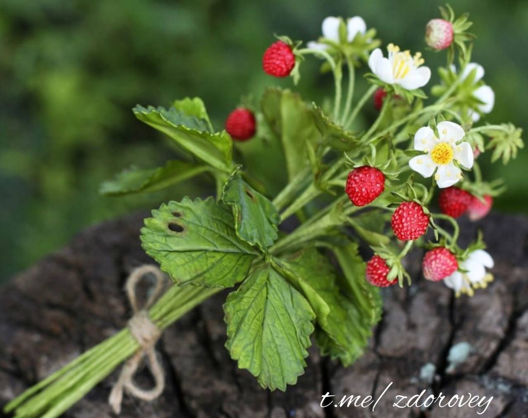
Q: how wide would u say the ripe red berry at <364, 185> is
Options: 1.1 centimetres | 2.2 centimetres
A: 1.1 centimetres
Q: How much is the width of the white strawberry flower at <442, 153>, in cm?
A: 1.7 centimetres
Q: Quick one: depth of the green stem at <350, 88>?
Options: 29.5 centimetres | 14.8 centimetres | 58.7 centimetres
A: 29.5 centimetres
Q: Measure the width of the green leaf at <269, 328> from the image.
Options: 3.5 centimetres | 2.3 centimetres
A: 2.3 centimetres
